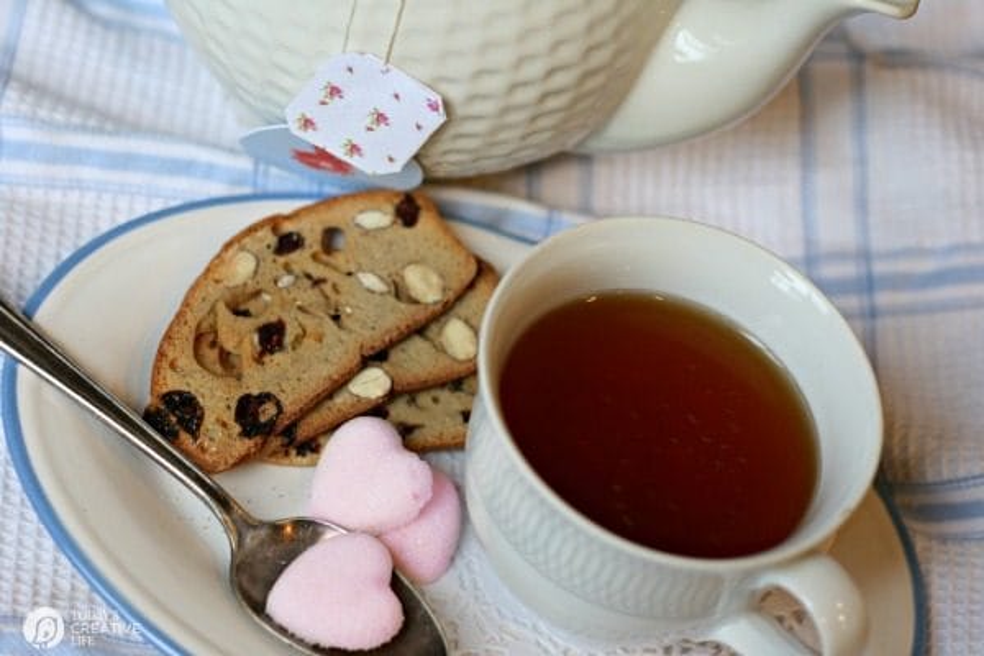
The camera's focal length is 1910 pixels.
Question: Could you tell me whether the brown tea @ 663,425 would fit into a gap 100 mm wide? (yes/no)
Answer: yes

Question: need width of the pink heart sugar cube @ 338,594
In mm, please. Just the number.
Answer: 27

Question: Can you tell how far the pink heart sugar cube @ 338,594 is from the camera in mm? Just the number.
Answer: 413

